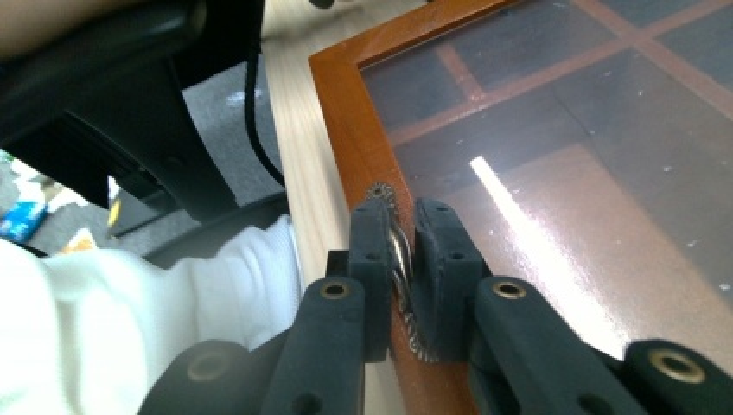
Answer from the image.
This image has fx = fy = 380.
the point at 73,149 vs the point at 173,90 nearer: The point at 173,90
range delta the point at 18,170 minus the point at 223,137: 30.9 centimeters
the point at 471,97 depth (from camera): 19.5 centimeters
range to the point at 166,94: 34.8 centimeters
estimated depth of the point at 401,140: 19.0 centimeters
Distance (the point at 401,140, the point at 166,94): 26.8 centimeters
